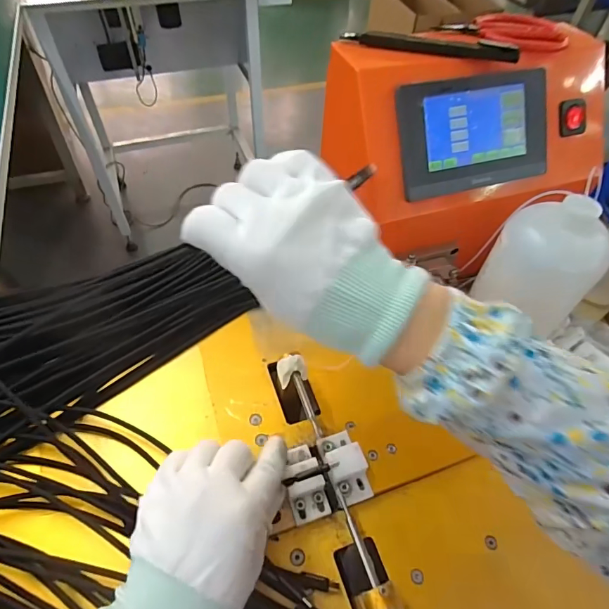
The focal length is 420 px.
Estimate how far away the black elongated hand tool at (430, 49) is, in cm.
32.8
